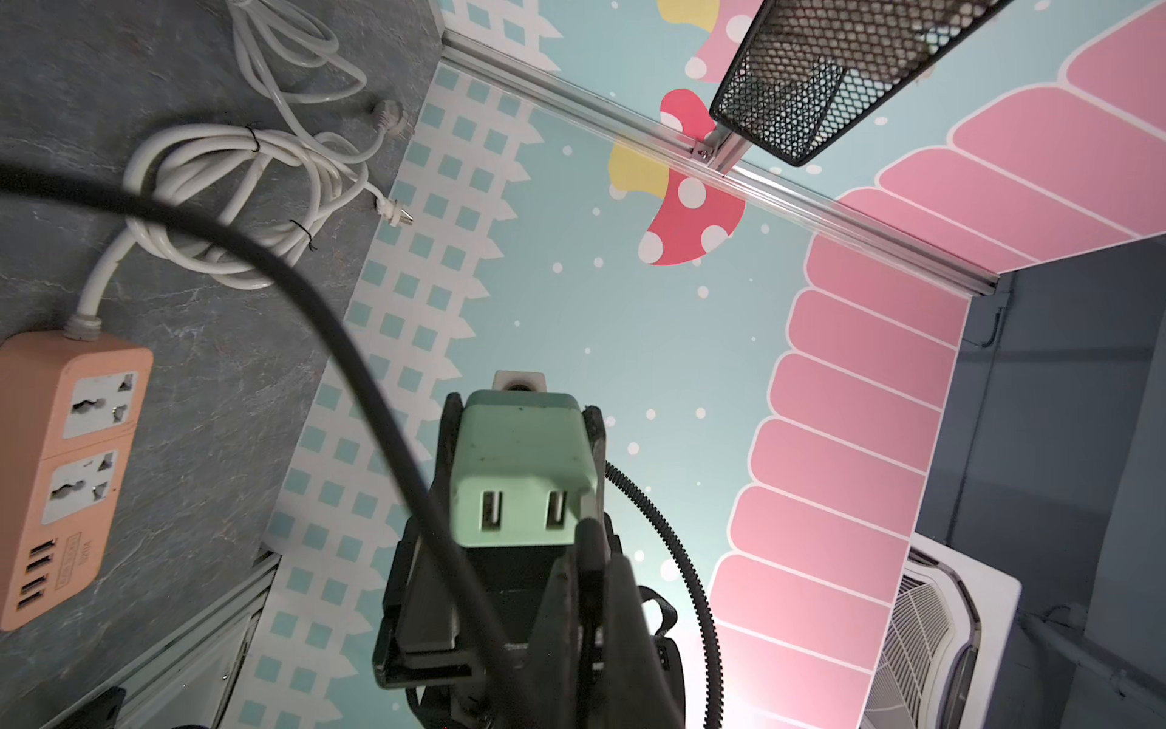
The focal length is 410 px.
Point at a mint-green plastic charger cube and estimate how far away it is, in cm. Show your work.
Location: (524, 449)
Opposite edges: (524, 392), (524, 545)
Apparent size = 545 − 392 = 153 px
Physical size ≈ 4.8 cm
Distance from the camera = focal length × physical size ÷ apparent size = 410 × 4.8 ÷ 153 = 12.9 cm
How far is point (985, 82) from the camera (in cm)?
40.5
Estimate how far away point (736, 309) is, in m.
0.66
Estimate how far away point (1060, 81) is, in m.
0.38
